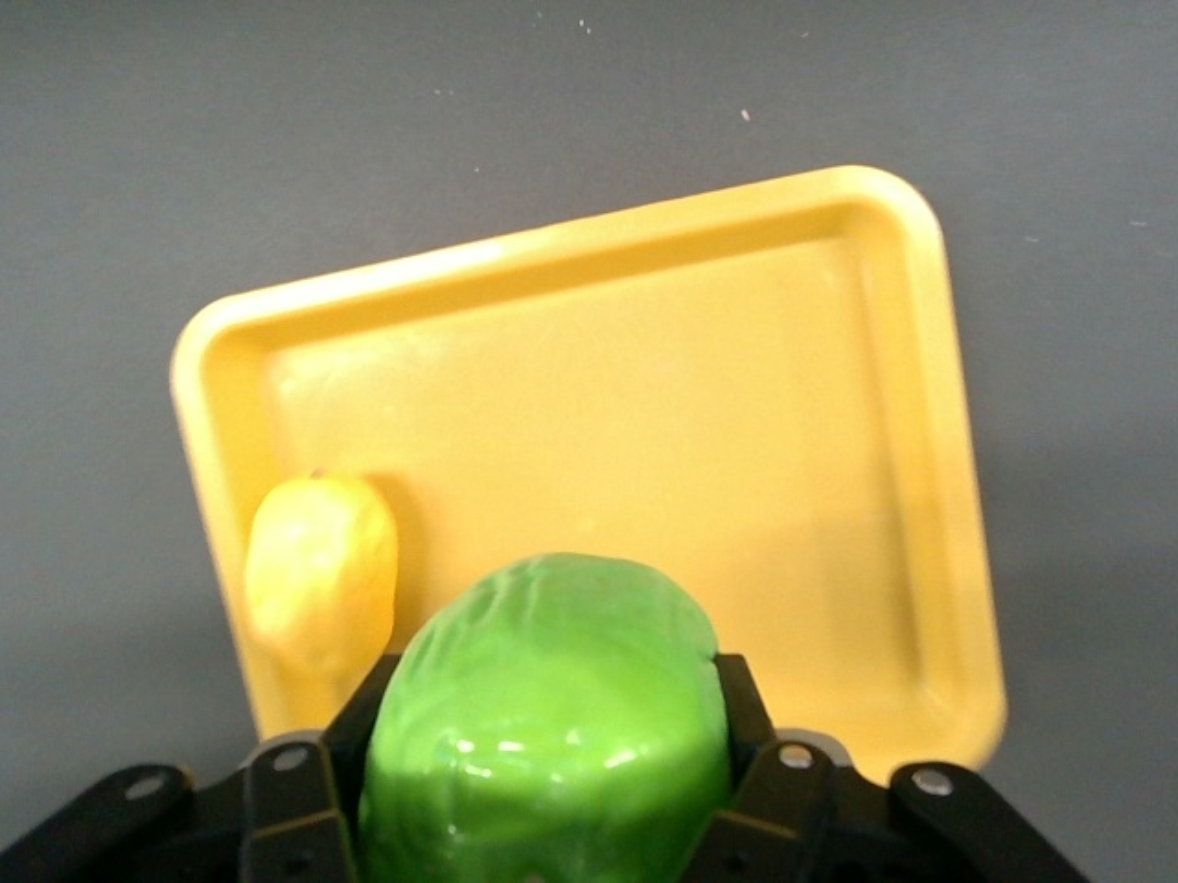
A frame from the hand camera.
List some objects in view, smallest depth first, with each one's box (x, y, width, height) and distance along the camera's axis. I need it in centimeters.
yellow lemon: [245, 473, 153, 206], 28.4 cm
yellow tray: [173, 167, 832, 613], 31.7 cm

